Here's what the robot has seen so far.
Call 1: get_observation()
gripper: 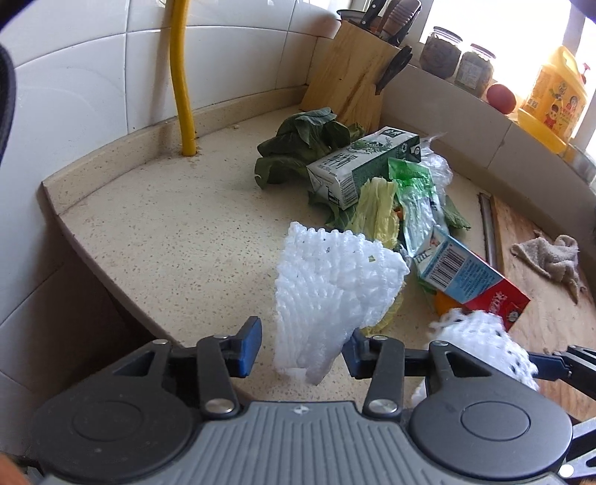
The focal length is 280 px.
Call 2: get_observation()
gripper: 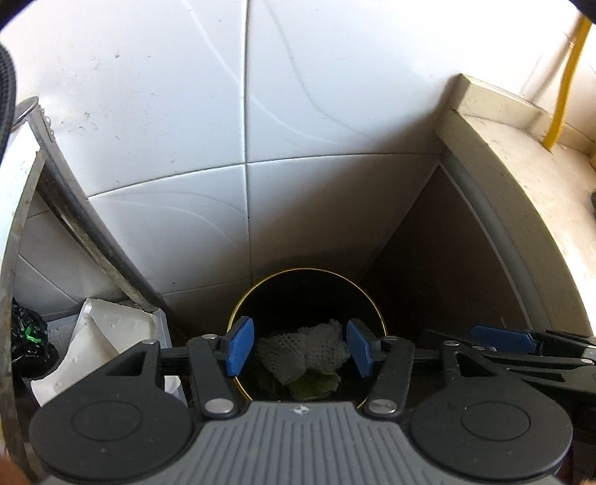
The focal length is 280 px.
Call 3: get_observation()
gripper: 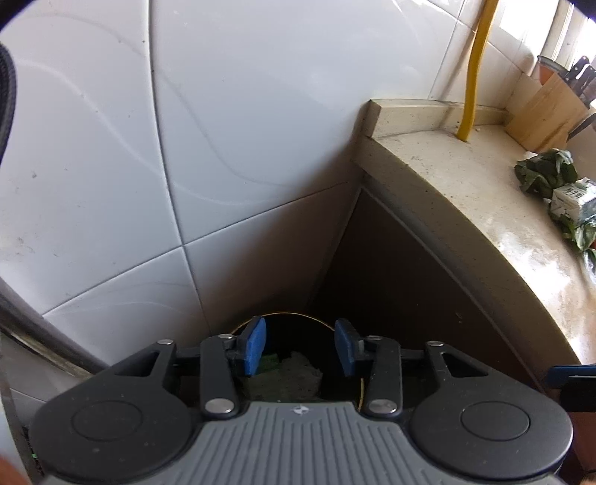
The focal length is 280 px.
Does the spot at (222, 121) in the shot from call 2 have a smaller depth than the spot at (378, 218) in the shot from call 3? Yes
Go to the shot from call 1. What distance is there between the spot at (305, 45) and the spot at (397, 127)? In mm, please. 274mm
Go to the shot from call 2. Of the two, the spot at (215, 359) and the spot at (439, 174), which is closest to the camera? The spot at (215, 359)
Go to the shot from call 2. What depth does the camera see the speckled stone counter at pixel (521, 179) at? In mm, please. 181mm
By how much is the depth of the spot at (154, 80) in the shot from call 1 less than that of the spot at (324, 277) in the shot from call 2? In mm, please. 175mm
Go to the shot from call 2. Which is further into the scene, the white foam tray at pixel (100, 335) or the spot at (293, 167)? The white foam tray at pixel (100, 335)
